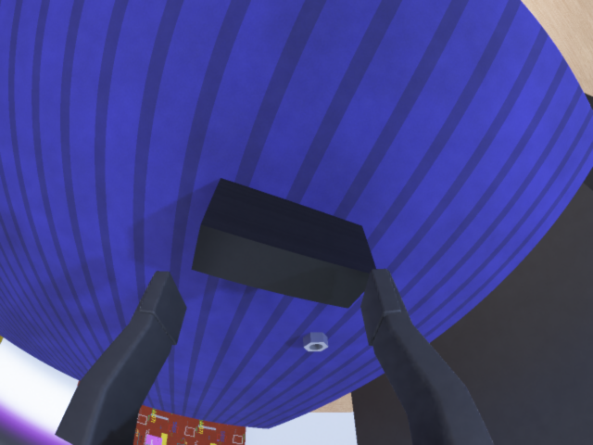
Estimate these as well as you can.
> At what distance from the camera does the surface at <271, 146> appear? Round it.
About 12 centimetres
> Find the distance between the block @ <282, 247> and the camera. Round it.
About 11 centimetres
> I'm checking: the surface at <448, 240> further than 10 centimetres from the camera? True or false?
True
